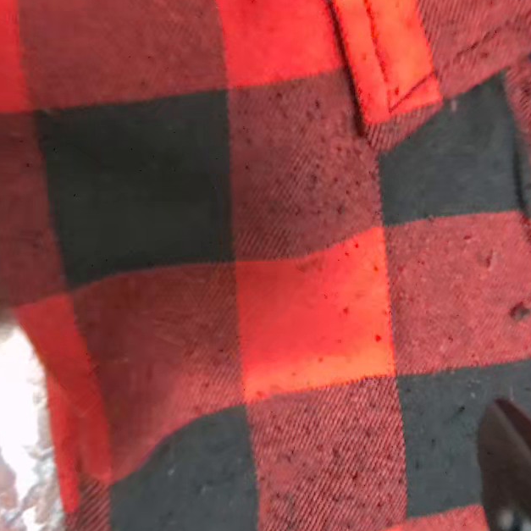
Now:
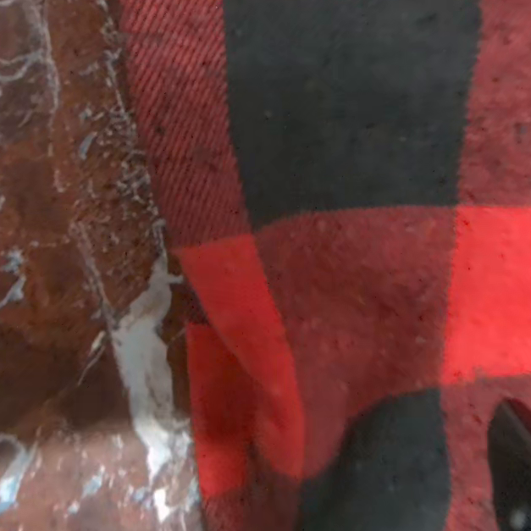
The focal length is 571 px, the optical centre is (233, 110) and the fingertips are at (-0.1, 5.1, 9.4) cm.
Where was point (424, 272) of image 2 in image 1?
[217, 313]
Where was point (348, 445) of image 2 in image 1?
[160, 456]
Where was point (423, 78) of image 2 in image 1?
[192, 169]
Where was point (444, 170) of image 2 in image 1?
[219, 235]
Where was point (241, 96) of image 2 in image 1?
[55, 190]
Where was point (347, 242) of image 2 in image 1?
[153, 294]
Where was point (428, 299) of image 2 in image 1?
[223, 334]
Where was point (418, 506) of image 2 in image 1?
[230, 502]
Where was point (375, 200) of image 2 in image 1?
[170, 260]
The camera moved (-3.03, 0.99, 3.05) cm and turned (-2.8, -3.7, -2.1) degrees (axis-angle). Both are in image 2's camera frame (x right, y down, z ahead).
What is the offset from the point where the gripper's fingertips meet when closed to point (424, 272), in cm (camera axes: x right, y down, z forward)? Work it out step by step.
Match in image 1: (217, 313)
Lens distortion: small
Corrected for the turn = (217, 313) rotated by (2.8, 3.7, 2.1) degrees = (247, 282)
Disparity in x = 247 - 424 = -177 px
Pixels from centre = 247 - 233 = 14 px
Depth = (focal length * move right - pixels from centre * move ahead) / disparity = (571 * (-3.03) - 14 * 3.05) / (-177) = (-1730.13 - 42.7) / (-177) = -1772.83 / (-177) = 10.0 cm
Right of the camera ≈ 3.4 cm
Down from the camera ≈ 2.6 cm
From the fingertips = (right, down, depth) - fingertips = (3.4, 2.6, 10.0) - (-0.1, 5.1, 9.4) = (3.5, -2.5, 0.6) cm
Between the fingers? no
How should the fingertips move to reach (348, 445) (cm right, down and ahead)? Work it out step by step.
Match in image 1: (160, 456)
Lens distortion: small
Corrected for the turn = (160, 456) rotated by (2.8, 3.7, 2.1) degrees = (187, 415)
Disparity in x = 187 - 348 = -161 px
Pixels from centre = 187 - 233 = -46 px
Depth = (focal length * move right - pixels from centre * move ahead) / disparity = (571 * (-3.03) - (-46) * 3.05) / (-161) = (-1730.13 - (-140.3)) / (-161) = -1589.83 / (-161) = 9.9 cm
Right of the camera ≈ 2.0 cm
Down from the camera ≈ 5.4 cm
From the fingertips = (right, down, depth) - fingertips = (2.0, 5.4, 9.9) - (-0.1, 5.1, 9.4) = (2.1, 0.3, 0.5) cm
Between the fingers? maybe
